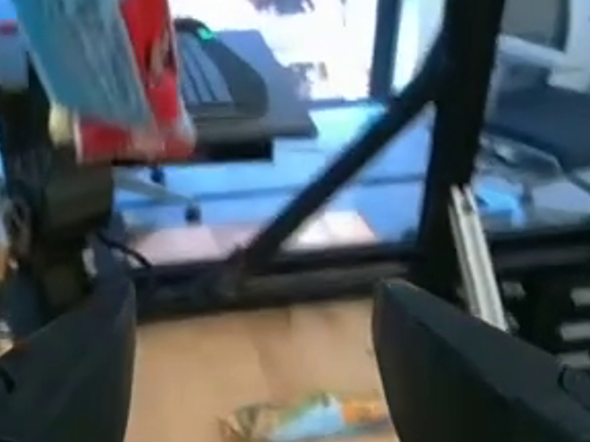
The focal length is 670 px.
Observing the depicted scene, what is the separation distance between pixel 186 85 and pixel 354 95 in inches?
109.76

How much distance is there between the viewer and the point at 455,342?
88 millimetres

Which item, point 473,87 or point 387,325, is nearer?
point 387,325

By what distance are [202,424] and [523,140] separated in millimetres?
1654

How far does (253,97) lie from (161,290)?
0.423 m

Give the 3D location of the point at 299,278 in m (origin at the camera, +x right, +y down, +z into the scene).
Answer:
(0.001, 0.056, 0.662)

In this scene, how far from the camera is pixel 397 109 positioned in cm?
60.5

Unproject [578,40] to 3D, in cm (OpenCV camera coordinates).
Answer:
(122.0, -79.2, 307.1)

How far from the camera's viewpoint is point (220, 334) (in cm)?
60.5

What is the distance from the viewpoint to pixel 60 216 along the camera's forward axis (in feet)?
1.728

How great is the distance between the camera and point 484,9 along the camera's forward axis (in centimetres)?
56.7

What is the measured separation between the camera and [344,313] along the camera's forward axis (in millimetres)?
647

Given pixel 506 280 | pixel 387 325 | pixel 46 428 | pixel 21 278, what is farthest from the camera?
pixel 506 280

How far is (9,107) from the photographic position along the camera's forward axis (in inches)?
30.27

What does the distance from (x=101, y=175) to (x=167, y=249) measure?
0.165 metres

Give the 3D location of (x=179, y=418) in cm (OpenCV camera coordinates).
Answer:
(-9.0, 15.2, 51.0)

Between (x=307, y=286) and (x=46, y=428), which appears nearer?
(x=46, y=428)

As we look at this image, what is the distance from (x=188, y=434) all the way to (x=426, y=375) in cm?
43.7

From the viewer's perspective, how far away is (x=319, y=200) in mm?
625

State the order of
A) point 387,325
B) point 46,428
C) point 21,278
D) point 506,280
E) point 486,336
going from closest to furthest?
point 46,428 → point 486,336 → point 387,325 → point 21,278 → point 506,280

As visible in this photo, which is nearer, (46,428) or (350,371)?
(46,428)

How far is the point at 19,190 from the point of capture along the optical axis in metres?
0.534

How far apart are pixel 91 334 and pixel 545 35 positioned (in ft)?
7.790
